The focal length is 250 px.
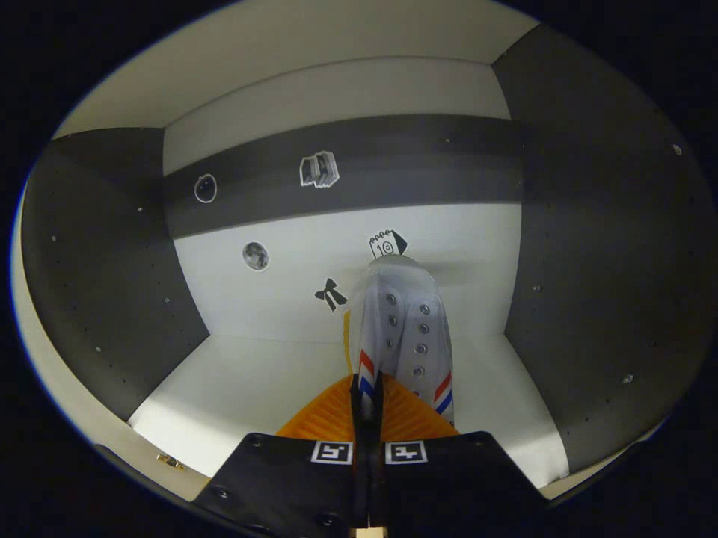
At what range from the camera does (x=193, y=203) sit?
0.262 meters

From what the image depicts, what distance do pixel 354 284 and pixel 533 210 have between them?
0.226m

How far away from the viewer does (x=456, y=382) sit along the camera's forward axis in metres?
0.221

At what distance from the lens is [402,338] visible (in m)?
0.150

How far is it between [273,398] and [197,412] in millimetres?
110

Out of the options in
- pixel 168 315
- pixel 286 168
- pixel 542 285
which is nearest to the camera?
pixel 542 285

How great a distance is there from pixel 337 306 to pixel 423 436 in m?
0.233

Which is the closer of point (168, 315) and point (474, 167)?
point (474, 167)

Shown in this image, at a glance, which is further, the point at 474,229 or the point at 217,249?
the point at 217,249

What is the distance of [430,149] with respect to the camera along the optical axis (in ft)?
0.695

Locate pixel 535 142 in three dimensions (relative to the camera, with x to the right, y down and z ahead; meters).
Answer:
(0.169, -0.142, 0.151)

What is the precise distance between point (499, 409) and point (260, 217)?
1.170ft

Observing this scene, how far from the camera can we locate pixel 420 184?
229mm

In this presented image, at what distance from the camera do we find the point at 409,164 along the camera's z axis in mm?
222

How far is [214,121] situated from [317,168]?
184 mm

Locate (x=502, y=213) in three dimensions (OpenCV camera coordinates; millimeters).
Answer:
(160, -72, 227)

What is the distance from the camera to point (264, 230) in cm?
26.9

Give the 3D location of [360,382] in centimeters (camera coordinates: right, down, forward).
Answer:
(0.0, 7.5, 12.6)

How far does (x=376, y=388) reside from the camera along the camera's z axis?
122 mm

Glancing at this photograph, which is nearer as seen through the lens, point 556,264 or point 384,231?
point 556,264

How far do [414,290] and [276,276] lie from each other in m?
0.192

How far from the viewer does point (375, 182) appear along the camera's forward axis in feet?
0.770

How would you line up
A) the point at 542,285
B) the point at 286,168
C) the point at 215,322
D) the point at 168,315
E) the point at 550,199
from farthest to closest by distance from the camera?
the point at 215,322
the point at 168,315
the point at 286,168
the point at 542,285
the point at 550,199
